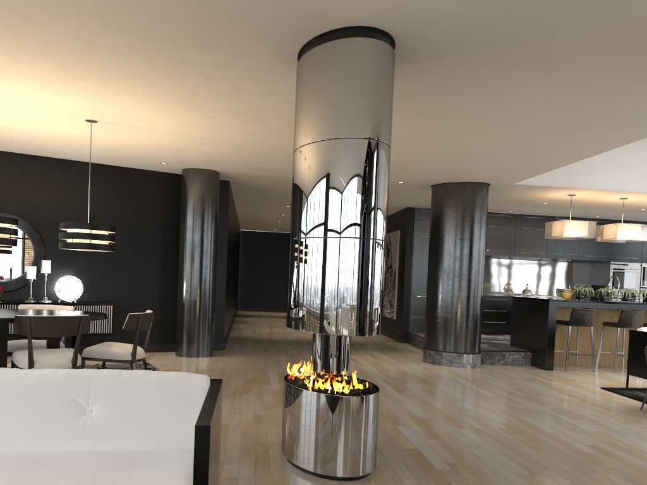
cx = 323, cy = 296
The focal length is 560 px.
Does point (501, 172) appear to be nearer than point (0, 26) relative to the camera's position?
No

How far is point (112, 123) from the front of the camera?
575 centimetres

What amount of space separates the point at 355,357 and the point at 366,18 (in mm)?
6255

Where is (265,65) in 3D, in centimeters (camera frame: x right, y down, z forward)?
(-42, -165, 399)

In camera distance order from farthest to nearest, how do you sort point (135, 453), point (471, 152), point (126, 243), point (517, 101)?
point (126, 243) > point (471, 152) > point (517, 101) > point (135, 453)

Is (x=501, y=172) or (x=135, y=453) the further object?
(x=501, y=172)

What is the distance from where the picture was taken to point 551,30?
10.7ft

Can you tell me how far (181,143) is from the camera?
652 centimetres

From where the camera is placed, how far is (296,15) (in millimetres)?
3202

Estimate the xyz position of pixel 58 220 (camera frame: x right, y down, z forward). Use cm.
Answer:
(-368, -105, 774)

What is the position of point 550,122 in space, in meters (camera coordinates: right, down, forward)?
(2.06, -1.57, 5.07)

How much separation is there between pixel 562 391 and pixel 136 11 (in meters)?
5.93

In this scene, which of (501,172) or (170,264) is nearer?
(501,172)

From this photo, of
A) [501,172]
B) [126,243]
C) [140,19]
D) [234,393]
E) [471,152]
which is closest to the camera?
[140,19]

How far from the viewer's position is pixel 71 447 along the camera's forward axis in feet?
7.48

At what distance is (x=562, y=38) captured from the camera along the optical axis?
132 inches

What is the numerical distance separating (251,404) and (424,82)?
3.22m

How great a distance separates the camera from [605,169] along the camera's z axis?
8357 mm

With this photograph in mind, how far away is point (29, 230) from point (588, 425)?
23.5ft

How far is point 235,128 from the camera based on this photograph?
5739 mm

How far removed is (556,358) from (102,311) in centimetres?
694

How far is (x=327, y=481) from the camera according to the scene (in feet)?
11.1

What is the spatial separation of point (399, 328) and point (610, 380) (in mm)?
4472
